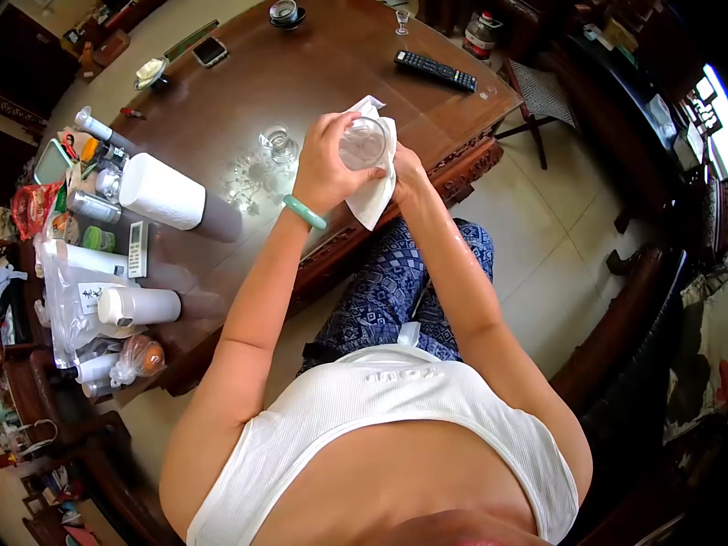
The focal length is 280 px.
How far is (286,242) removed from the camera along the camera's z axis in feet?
1.102

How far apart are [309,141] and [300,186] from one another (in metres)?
0.061

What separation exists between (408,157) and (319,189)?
12.9 centimetres

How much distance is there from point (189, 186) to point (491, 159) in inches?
29.74

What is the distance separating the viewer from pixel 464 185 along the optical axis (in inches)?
27.67

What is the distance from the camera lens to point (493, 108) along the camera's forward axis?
45.8 centimetres

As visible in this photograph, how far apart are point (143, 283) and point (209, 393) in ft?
1.298

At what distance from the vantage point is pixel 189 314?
454 millimetres

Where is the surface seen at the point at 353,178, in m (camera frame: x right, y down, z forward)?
(-0.011, -0.119, 0.342)

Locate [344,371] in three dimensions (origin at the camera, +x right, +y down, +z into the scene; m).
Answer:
(-0.019, 0.108, 0.294)

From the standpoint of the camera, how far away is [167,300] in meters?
0.410

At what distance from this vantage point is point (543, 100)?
754mm

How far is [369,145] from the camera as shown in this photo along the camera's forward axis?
390mm

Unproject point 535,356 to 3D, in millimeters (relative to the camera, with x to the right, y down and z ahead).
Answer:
(937, 444, 1253)

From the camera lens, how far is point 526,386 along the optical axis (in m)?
0.240

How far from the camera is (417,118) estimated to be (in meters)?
0.459
